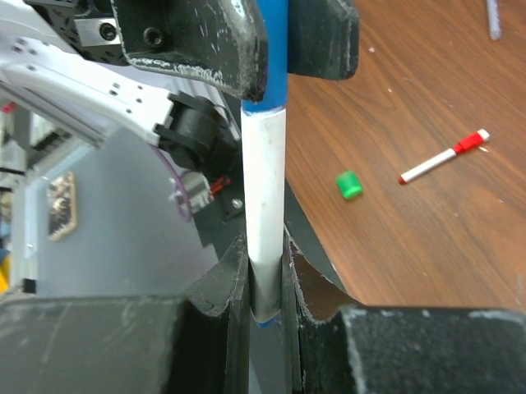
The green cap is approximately 27 millimeters in width.
